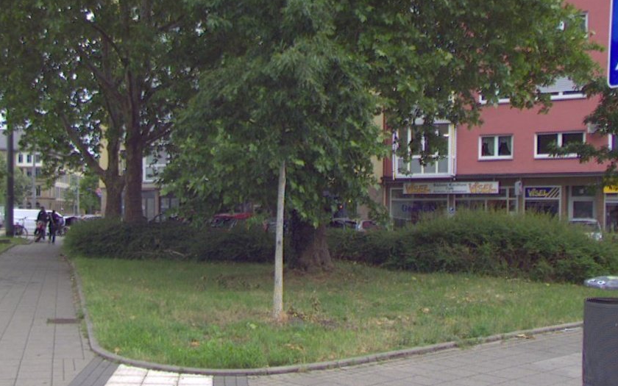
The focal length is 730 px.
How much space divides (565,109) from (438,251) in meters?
23.1

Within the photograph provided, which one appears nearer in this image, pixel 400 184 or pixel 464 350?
pixel 464 350

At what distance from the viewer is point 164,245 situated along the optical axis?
891 inches

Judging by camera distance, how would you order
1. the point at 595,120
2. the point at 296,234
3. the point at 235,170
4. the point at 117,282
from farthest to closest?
the point at 595,120 > the point at 296,234 > the point at 117,282 > the point at 235,170

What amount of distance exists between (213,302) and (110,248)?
12523 millimetres

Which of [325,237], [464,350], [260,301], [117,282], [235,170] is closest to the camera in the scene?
[464,350]

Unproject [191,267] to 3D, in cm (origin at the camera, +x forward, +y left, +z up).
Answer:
(1879, 307, -189)

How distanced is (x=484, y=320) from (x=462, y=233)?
9.65 metres

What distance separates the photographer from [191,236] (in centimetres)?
2234

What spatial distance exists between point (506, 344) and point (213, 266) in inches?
455

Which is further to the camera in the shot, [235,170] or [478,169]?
[478,169]

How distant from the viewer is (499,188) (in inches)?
1554

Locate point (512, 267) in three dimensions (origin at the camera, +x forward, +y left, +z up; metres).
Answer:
(17.94, -4.73, -1.71)

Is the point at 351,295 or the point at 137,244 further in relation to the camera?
the point at 137,244

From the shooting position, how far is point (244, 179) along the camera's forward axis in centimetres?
1243

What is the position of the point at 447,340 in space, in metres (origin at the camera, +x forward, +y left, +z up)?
(8.46, -1.54, -1.61)

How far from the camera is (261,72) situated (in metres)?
8.78

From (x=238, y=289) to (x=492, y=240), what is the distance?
717 cm

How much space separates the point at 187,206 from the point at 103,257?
7613mm

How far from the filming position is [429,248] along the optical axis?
18.6 meters

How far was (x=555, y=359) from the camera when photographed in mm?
7916

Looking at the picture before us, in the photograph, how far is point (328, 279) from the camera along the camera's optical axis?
53.8 feet

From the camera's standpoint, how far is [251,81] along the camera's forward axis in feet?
29.6
